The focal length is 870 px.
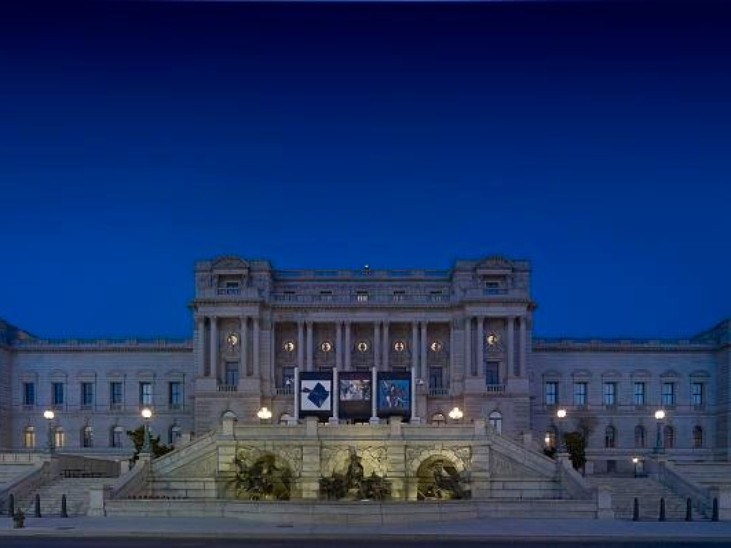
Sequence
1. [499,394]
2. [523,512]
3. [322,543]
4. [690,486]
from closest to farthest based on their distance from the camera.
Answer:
[322,543] → [523,512] → [690,486] → [499,394]

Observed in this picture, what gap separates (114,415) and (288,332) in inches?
703

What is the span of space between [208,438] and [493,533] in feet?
77.2

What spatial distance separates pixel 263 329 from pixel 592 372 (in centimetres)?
2959

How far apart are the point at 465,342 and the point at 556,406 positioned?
1185cm

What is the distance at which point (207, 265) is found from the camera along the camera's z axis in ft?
243

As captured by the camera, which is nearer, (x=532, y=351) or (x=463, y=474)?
(x=463, y=474)

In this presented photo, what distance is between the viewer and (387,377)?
2142 inches

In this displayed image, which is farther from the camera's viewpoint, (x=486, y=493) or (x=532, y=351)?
(x=532, y=351)

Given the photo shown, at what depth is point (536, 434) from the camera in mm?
75981

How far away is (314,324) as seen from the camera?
74.4 meters

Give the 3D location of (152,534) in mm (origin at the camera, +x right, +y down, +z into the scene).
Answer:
(-6907, 8447, 28350)

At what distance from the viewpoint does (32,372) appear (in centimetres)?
7973

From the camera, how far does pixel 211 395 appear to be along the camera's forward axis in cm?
7188

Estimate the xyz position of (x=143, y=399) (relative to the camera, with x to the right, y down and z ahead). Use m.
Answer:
(-20.11, 11.44, 79.49)

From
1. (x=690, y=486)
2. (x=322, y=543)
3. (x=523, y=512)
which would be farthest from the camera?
(x=690, y=486)

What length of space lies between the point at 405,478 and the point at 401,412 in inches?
298

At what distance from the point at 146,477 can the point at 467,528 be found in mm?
21990

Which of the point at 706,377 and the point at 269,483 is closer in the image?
the point at 269,483

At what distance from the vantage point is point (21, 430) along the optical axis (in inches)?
3117

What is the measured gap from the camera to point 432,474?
47.3 m

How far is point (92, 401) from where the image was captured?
79324mm

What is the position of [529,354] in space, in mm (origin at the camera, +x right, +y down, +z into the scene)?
(13931, 6854, 74299)
